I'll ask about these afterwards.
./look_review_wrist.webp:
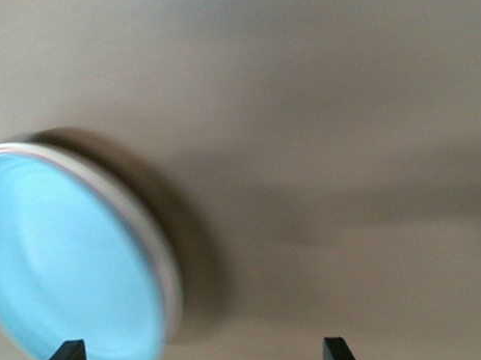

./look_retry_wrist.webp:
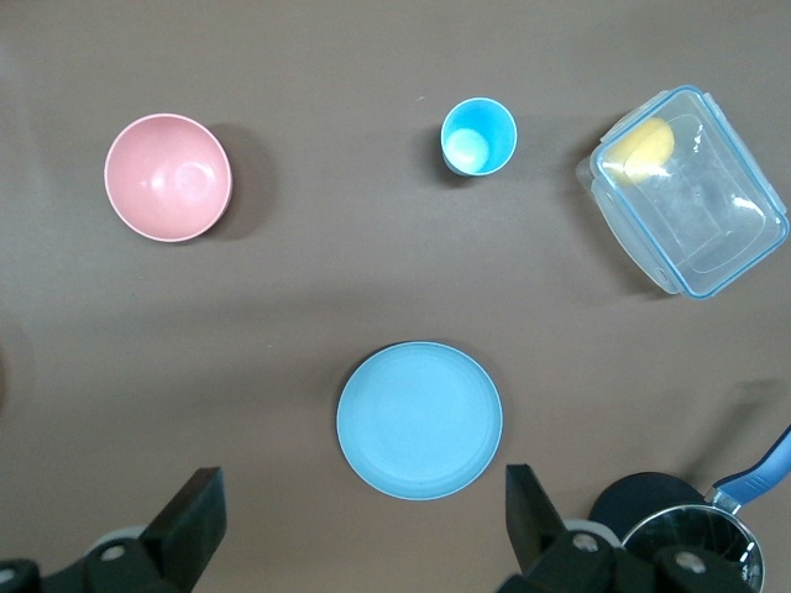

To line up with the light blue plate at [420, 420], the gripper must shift right.
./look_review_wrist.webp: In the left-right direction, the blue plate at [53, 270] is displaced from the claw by 135 mm to the left.
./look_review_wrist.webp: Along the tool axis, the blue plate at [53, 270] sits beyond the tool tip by 164 mm.
